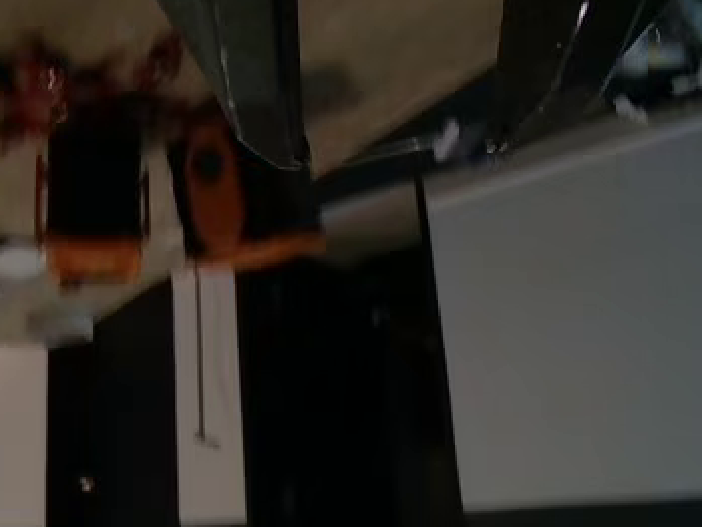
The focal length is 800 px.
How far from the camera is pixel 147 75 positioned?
410 millimetres

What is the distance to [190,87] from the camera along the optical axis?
0.424 m

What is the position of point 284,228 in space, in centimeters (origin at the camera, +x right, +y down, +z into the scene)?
(-3.5, -1.8, 41.1)

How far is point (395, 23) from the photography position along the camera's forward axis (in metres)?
0.402

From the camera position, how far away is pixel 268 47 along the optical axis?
76 millimetres

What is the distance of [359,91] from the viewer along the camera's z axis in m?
0.469

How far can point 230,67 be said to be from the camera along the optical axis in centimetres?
7.9

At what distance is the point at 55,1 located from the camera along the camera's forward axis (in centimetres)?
34.8

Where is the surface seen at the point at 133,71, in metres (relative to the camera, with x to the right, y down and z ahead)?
(-0.111, -0.098, 0.405)

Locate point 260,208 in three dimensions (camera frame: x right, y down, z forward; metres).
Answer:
(-0.047, -0.029, 0.410)

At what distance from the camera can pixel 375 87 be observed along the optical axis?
0.468m

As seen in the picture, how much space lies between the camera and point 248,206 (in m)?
0.410
